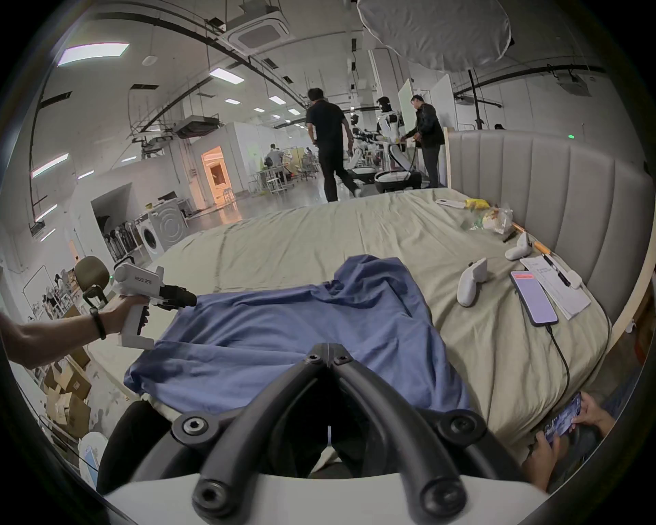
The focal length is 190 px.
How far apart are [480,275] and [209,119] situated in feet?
27.18

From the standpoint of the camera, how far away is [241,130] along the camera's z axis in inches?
223.82

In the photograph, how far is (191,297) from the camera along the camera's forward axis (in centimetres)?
41.6

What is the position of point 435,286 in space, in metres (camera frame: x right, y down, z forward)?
(0.225, 0.050, 0.367)

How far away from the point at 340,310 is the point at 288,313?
10.7 cm

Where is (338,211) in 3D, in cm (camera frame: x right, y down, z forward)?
(4.9, -24.9, 91.4)

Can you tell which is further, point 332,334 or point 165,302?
point 165,302

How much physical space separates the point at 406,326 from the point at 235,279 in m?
0.48

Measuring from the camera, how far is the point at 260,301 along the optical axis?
421mm

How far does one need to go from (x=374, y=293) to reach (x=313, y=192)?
14.515 feet

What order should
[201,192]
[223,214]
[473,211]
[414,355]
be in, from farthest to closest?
[201,192] → [223,214] → [473,211] → [414,355]

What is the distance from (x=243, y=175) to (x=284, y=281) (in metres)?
7.37

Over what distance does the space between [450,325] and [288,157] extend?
6.95m

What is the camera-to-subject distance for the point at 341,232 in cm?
68.2

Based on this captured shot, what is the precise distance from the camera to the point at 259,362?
29.0 cm

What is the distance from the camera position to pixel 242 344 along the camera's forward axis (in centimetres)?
32.6

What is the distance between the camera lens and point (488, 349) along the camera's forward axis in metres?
0.21

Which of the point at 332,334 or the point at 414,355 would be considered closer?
the point at 414,355

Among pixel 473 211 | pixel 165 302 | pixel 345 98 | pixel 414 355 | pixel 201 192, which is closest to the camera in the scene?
pixel 414 355

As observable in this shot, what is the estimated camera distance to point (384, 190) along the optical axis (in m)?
2.73

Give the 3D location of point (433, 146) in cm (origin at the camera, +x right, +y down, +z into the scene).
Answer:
(153.7, -168.8, 223.2)

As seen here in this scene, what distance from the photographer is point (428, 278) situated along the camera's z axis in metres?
0.39
